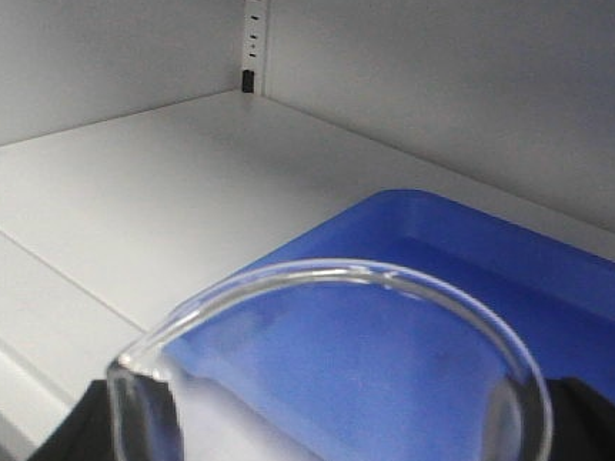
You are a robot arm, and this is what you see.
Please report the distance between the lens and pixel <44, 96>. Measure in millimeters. 611 millimetres
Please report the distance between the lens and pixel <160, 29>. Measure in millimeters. 675 millimetres
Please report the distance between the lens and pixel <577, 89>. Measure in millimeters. 565 millimetres
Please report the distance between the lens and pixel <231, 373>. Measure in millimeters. 134 millimetres
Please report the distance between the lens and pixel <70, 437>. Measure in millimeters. 93 millimetres
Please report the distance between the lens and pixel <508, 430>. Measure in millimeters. 101 millimetres
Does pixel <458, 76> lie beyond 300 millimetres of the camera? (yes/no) yes
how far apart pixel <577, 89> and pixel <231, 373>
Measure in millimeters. 510 millimetres
